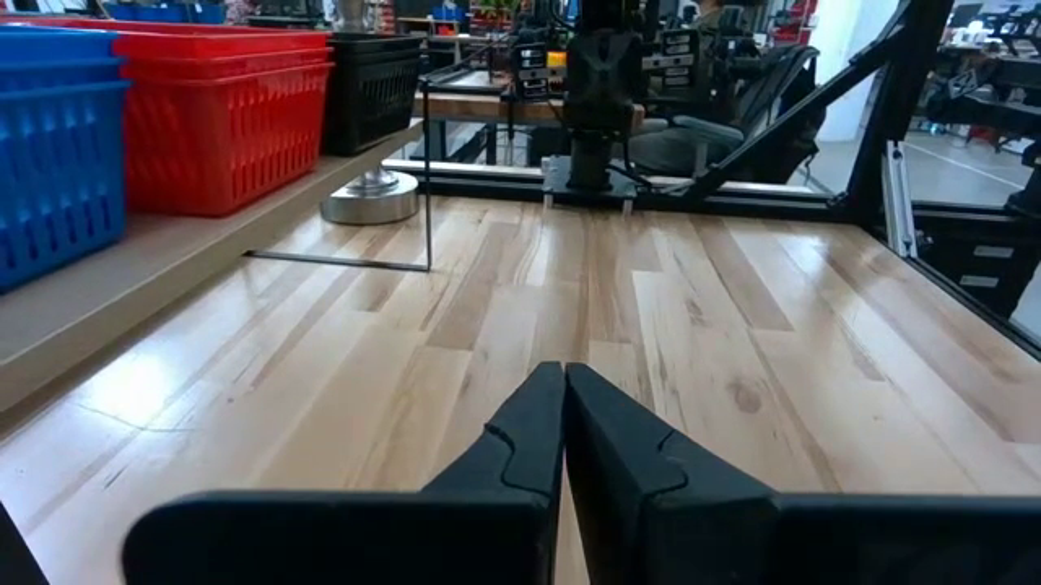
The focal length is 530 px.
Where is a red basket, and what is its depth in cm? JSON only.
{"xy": [222, 132], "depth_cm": 21.0}
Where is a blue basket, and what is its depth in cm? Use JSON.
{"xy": [62, 213], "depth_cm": 17.1}
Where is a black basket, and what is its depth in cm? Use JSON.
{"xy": [374, 80], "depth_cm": 33.0}
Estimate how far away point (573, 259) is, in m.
0.575
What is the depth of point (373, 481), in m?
0.290
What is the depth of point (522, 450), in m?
0.067
